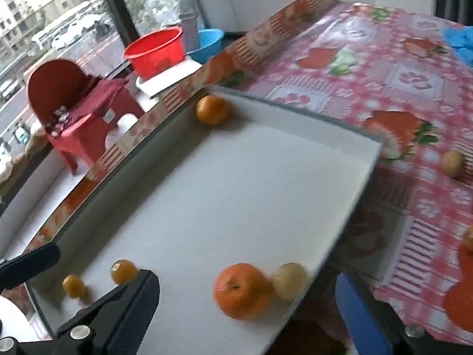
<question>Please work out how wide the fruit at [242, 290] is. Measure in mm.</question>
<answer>37 millimeters.</answer>
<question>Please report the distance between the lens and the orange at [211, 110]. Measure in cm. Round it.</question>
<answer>30 centimeters.</answer>
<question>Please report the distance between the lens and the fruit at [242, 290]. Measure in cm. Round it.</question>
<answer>17 centimeters.</answer>
